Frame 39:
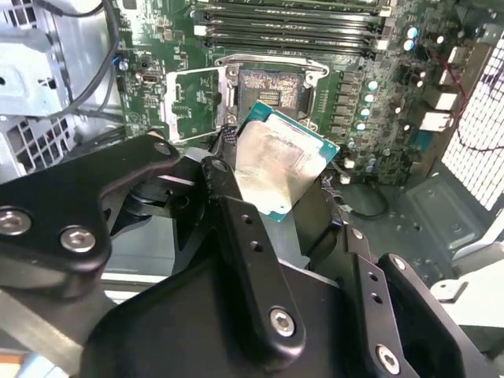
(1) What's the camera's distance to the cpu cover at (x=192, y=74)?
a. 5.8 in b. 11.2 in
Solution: b
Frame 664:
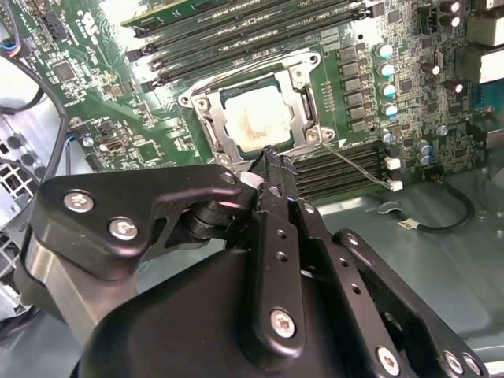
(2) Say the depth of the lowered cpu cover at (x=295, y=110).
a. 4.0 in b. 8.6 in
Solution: b
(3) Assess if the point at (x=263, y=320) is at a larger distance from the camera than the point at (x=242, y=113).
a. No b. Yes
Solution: a
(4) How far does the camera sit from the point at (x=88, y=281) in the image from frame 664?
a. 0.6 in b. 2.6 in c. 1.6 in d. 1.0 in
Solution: b
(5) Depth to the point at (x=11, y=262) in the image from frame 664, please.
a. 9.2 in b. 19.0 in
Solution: a
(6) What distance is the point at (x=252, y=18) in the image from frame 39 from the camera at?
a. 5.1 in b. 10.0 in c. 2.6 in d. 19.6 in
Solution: b
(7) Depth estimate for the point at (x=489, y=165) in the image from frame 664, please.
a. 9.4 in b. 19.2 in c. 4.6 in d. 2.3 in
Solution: a
